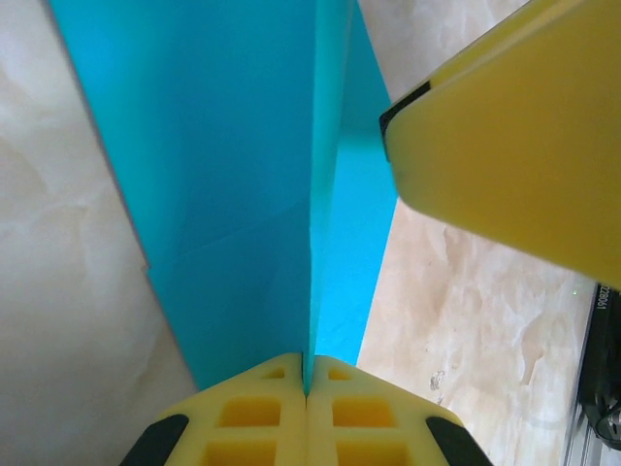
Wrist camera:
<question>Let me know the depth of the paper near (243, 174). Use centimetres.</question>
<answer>9.9 centimetres</answer>
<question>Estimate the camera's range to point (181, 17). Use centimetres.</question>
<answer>9.2 centimetres</answer>
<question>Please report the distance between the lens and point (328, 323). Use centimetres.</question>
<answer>11.7 centimetres</answer>
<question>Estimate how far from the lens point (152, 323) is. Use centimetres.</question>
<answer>8.4 centimetres</answer>
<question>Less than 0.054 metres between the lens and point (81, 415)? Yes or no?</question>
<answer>no</answer>
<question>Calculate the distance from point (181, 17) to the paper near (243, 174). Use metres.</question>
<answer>0.040 metres</answer>
